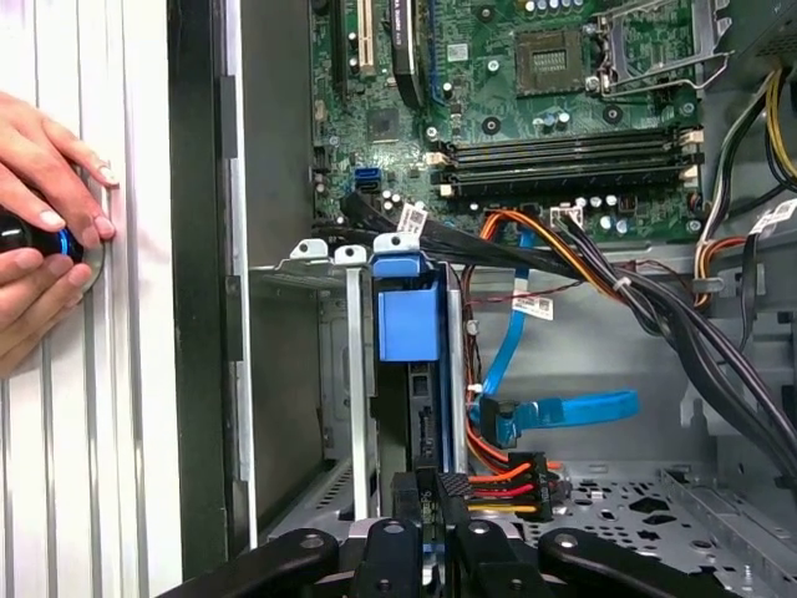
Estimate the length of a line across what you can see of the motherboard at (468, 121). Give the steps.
True size ~ 24.5 cm
Edge pixels: (313, 121), (699, 121)
Size in the image = 699 - 313 = 386 px
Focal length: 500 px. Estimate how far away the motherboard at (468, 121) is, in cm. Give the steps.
Depth = focal length * true size / size in the image = 500 * 24.5 / 386 = 31.7 cm
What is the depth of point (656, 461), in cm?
31.6
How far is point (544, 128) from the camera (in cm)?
31.4
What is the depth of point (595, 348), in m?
0.33
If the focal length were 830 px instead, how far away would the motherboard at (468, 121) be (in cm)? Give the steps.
Depth = focal length * true size / size in the image = 830 * 24.5 / 386 = 52.7 cm
